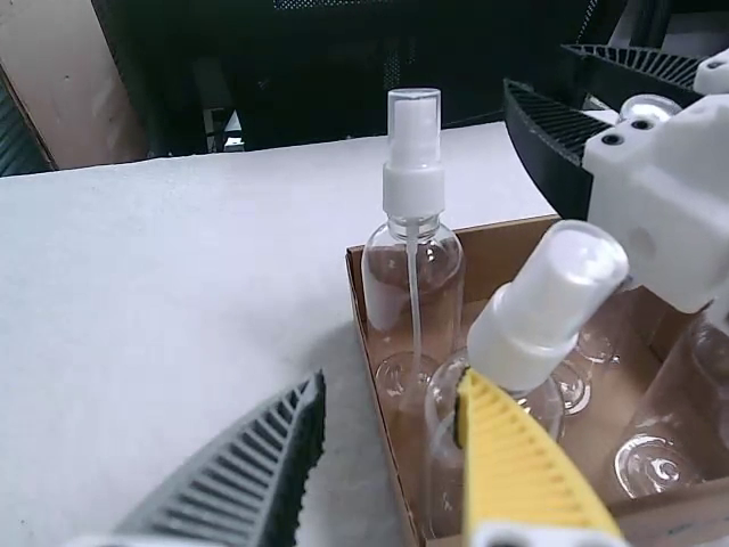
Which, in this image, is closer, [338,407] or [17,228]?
[338,407]

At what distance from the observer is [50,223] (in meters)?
0.413

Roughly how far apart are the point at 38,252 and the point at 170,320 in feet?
0.472

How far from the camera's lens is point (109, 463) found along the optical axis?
25.2 cm

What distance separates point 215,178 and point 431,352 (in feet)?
0.959

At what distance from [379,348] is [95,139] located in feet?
4.048

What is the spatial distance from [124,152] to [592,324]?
1364 millimetres

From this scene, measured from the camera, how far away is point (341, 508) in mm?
230

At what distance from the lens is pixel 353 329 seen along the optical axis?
12.18 inches

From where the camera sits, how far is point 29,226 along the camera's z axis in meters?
0.412

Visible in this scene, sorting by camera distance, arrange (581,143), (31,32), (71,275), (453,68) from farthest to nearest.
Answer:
(31,32)
(453,68)
(71,275)
(581,143)

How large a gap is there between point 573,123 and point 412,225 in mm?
65

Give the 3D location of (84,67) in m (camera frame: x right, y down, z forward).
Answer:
(-0.650, -0.477, 1.188)

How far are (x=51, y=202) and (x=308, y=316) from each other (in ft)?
0.893

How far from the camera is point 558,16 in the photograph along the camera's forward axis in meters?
0.579

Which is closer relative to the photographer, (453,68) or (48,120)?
(453,68)

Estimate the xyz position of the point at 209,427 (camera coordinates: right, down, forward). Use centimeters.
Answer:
(-8.1, 7.9, 26.4)

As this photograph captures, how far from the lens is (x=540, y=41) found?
598 mm

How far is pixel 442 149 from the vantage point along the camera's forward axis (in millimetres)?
470

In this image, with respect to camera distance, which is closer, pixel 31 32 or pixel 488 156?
pixel 488 156

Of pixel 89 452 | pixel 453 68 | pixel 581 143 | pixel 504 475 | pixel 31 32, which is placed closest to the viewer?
pixel 504 475

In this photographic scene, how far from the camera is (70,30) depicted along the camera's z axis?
1.132 meters

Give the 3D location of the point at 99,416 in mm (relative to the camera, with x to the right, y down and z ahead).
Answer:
(-141, 75, 273)
